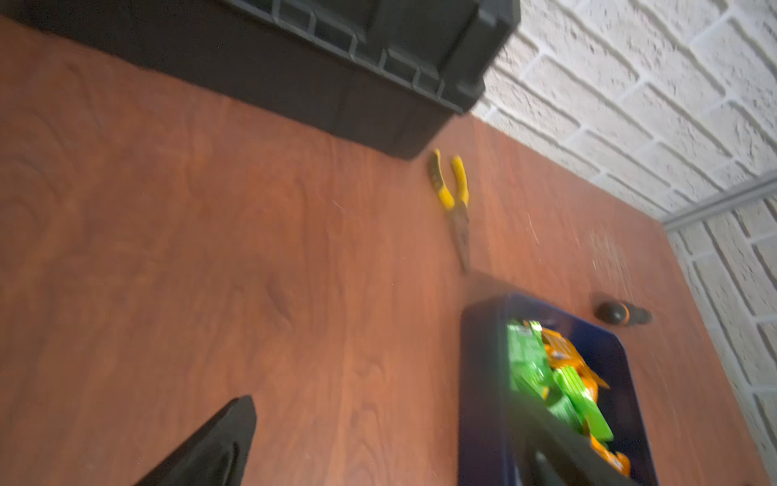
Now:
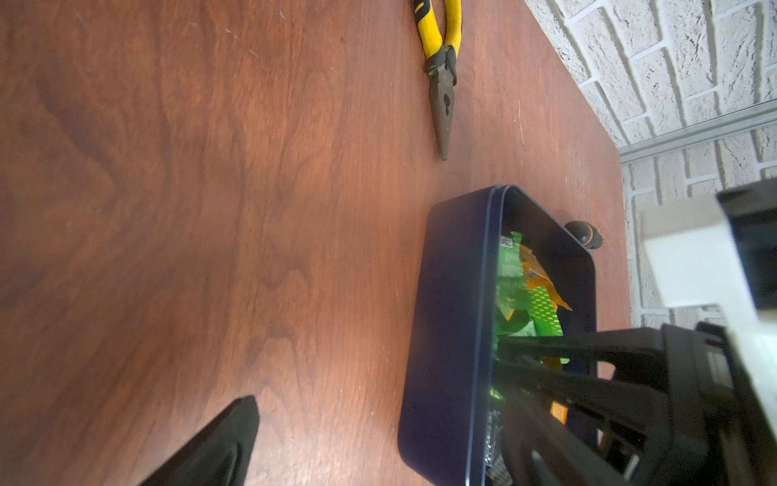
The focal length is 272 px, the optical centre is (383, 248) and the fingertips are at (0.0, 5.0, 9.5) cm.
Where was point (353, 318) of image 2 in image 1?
[413, 396]
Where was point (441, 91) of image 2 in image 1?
[458, 232]
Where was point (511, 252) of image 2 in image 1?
[532, 339]
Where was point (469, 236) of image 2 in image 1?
[489, 331]
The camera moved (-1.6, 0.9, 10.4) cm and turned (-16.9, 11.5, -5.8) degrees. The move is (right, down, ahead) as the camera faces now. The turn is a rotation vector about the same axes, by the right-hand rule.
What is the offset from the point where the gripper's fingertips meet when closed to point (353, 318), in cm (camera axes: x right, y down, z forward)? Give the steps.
Same point in image 1: (413, 396)
Lens distortion: small, but non-square pixels can throw off triangulation
Depth ~ 16.5 cm
Right of the camera ~ -1.8 cm
Down from the camera ~ 4.0 cm
Offset = (right, down, depth) - fingertips = (-1.8, 4.0, 16.5) - (0.0, 5.0, 9.5) = (-1.8, -1.0, 7.0) cm
Between the fingers? no
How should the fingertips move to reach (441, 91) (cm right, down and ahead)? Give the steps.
Same point in image 1: (458, 232)
Lens distortion: small, but non-square pixels can throw off triangulation
Depth ~ 22.5 cm
Right of the camera ~ 4.8 cm
Down from the camera ~ -12.1 cm
Offset = (right, down, depth) - fingertips = (4.8, -12.1, 22.5) - (0.0, 5.0, 9.5) = (4.8, -17.1, 13.0) cm
Between the fingers? no
